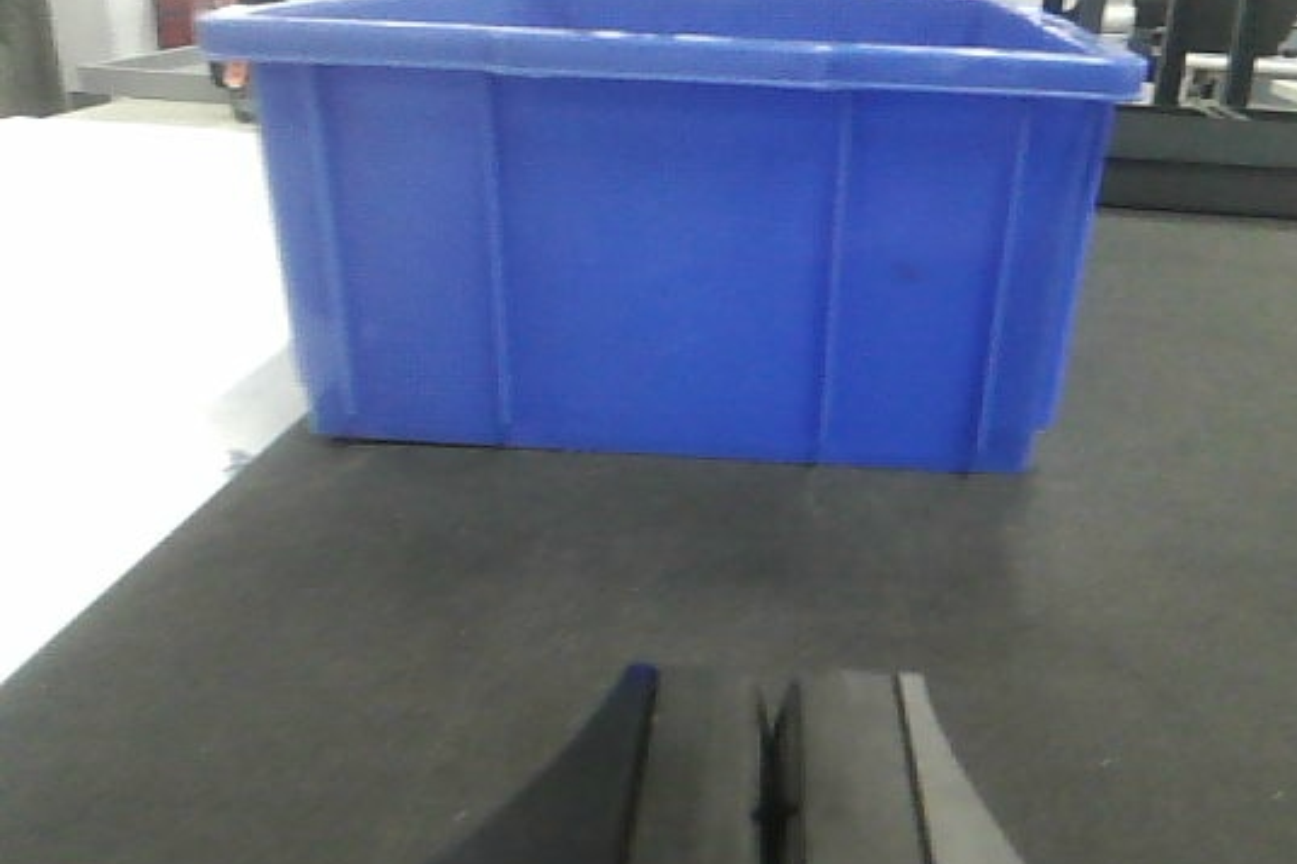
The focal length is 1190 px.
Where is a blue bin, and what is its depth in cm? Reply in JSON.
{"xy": [594, 211], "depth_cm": 46.5}
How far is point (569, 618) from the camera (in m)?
0.39
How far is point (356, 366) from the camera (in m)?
0.50
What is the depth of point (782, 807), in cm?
9.5
